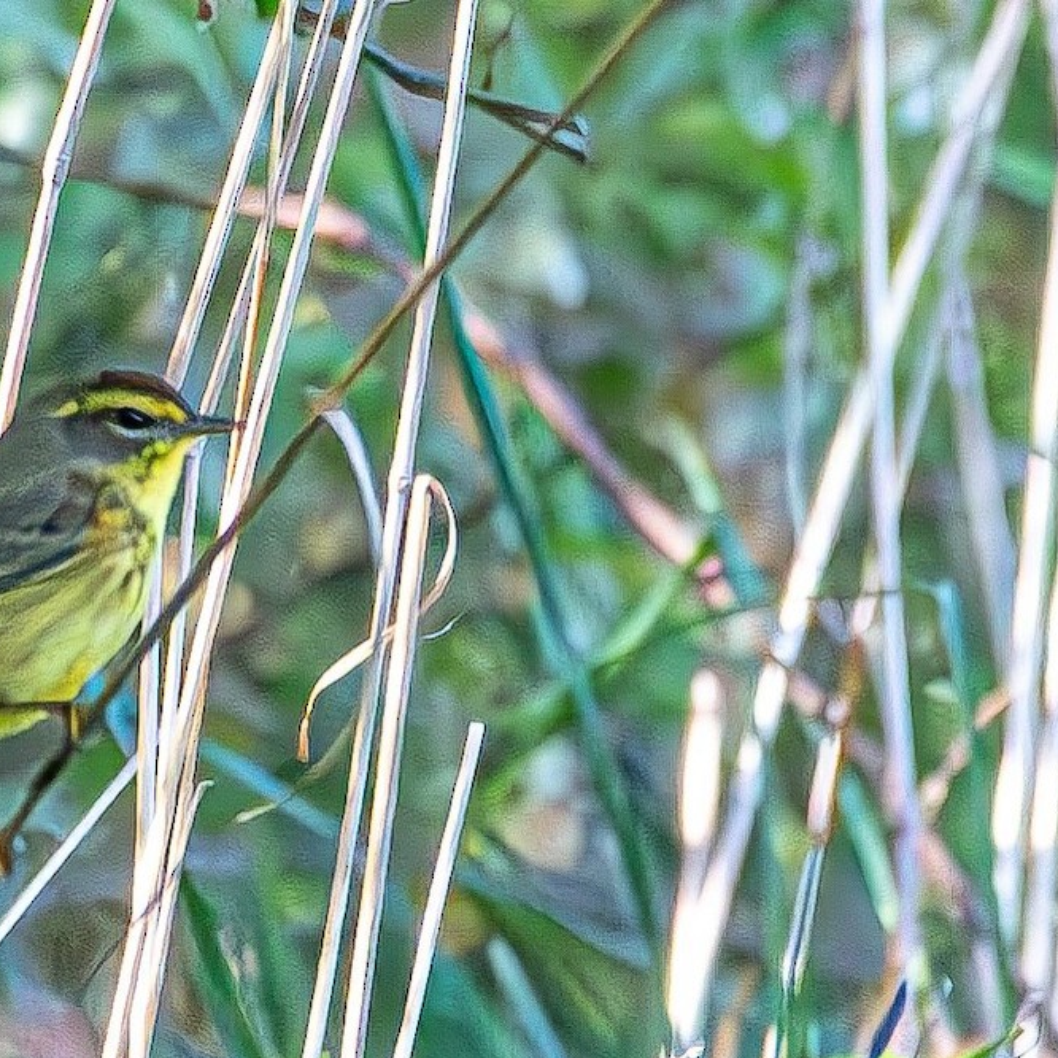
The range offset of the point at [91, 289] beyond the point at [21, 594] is 0.272 m.
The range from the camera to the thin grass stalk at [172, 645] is 0.479 m.
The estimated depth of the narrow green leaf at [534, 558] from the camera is 0.545 m.
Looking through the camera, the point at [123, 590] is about 0.501 m away.
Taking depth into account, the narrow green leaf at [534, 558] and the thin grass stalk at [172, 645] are 0.088 m apart.
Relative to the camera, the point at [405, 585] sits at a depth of 0.477 m.
